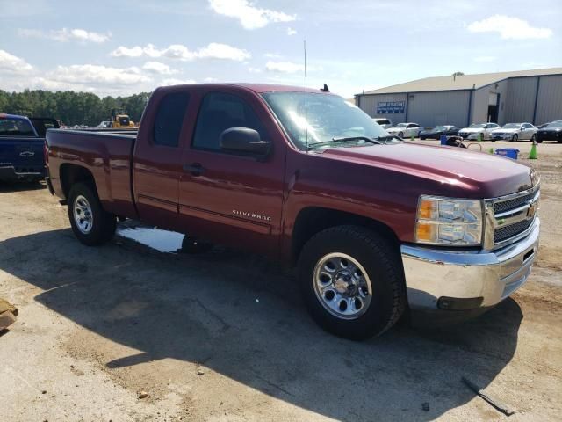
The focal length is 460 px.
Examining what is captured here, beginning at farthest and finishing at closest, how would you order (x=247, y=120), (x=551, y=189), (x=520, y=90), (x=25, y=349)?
(x=520, y=90)
(x=551, y=189)
(x=247, y=120)
(x=25, y=349)

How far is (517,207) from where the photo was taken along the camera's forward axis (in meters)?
3.43

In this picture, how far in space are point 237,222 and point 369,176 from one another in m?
1.36

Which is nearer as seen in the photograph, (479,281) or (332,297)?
(479,281)

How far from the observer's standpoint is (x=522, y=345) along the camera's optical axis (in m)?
3.50

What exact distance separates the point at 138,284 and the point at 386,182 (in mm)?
2828

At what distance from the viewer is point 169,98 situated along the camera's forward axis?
485cm

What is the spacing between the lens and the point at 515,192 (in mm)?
3361

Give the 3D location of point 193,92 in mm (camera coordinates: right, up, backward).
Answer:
(-869, 1175, -4598)

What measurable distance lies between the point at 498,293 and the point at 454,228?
0.59m

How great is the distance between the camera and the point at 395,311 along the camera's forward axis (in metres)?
3.31

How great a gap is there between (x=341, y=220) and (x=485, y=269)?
1.13 m

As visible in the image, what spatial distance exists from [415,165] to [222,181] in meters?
1.70

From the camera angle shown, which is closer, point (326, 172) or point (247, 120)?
point (326, 172)

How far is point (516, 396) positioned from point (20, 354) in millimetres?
3406

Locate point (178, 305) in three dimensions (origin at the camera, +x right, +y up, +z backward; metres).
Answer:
(-0.93, -0.86, -4.22)

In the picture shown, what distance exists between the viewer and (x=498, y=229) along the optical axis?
3186mm

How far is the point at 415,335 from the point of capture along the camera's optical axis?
370cm

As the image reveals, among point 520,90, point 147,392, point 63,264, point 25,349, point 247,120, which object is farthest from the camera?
point 520,90

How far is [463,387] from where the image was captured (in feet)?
9.83

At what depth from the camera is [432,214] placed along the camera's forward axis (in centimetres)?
304

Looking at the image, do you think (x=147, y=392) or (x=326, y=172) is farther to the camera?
(x=326, y=172)

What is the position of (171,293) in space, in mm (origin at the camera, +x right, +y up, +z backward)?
(-1065, -800, -4504)
